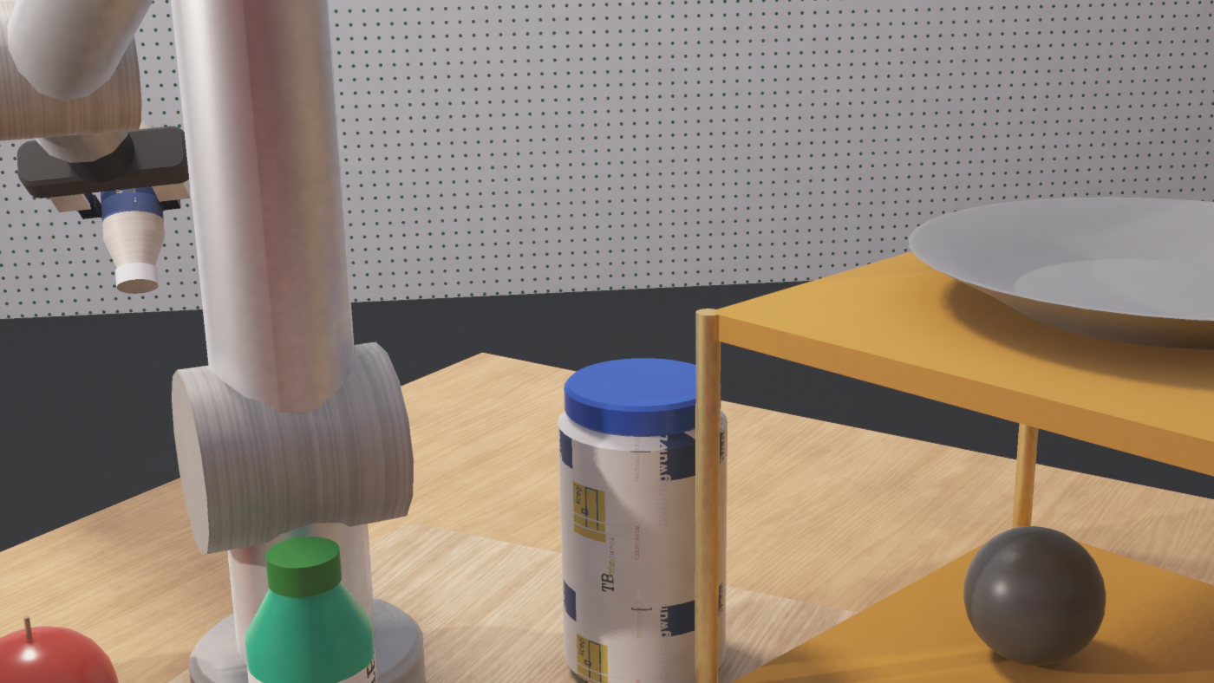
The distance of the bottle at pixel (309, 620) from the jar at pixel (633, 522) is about 163 mm.
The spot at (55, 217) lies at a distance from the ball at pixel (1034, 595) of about 3639 mm.
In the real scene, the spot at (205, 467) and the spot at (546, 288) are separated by 3505 mm, point to point.
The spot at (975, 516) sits 924 mm from the camera.
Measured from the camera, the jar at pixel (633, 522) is 689 mm away.
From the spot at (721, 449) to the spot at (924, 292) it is 120 mm.
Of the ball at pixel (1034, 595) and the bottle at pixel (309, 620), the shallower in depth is the bottle.
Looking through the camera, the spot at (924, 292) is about 669 mm away.
